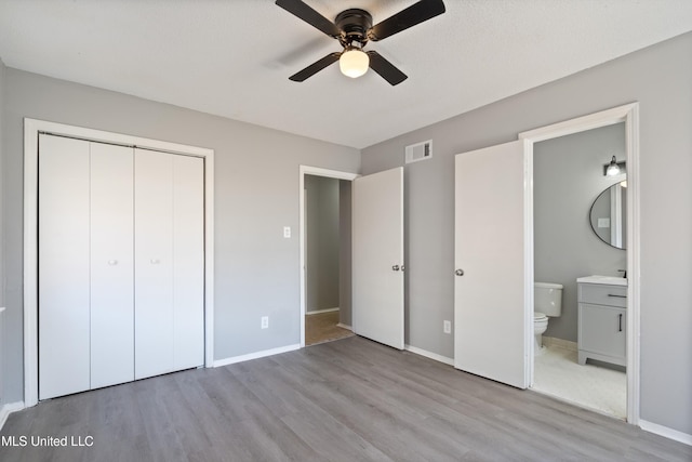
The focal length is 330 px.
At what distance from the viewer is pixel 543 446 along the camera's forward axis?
1.94 metres

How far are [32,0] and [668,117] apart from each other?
361 centimetres

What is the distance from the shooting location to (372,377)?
9.63 ft

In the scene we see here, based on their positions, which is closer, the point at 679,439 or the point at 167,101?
the point at 679,439

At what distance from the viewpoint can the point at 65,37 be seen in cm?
199

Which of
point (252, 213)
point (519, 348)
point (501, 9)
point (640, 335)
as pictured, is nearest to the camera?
point (501, 9)

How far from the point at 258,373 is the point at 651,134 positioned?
3.45m

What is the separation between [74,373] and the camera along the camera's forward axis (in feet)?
8.39

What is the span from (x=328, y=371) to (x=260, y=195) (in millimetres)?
1888

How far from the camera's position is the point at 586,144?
12.0 ft

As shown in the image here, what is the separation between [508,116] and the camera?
112 inches

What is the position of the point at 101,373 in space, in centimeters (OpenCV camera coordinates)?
(-197, 115, 267)

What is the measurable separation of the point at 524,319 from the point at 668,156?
56.4 inches

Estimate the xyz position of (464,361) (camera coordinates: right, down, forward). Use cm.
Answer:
(109, 120, 304)

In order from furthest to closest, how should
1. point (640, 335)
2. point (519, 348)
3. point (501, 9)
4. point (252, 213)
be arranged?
1. point (252, 213)
2. point (519, 348)
3. point (640, 335)
4. point (501, 9)

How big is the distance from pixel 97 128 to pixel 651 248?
4057mm

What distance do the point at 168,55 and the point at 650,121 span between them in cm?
314

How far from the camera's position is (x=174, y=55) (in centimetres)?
219

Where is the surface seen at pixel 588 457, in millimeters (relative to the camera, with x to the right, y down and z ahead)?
(1347, 1254, 1839)

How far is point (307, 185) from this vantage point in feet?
18.4

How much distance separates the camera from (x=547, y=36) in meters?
1.97

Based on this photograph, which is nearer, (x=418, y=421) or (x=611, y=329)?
(x=418, y=421)

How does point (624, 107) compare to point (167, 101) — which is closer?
point (624, 107)
